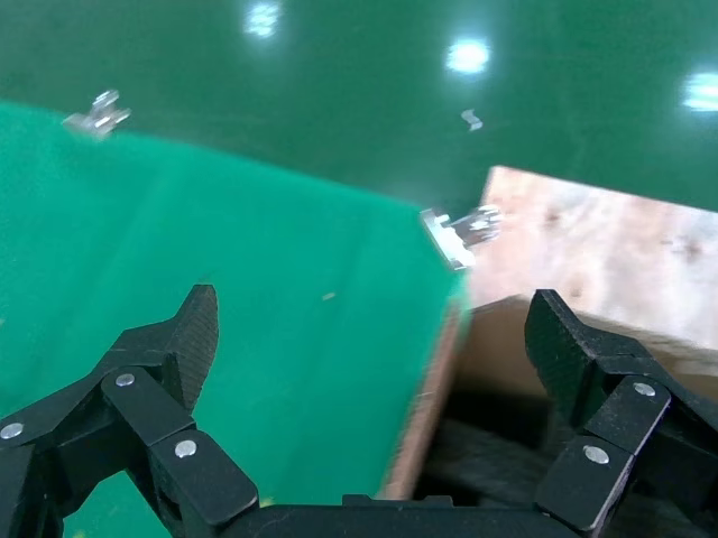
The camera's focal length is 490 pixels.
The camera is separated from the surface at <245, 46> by 0.63 metres.
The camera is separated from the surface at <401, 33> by 0.60 metres.
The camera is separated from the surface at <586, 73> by 0.54 metres.
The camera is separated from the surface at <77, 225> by 0.58 metres.
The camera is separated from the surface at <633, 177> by 0.50 metres.
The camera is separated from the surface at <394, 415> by 0.44 metres.
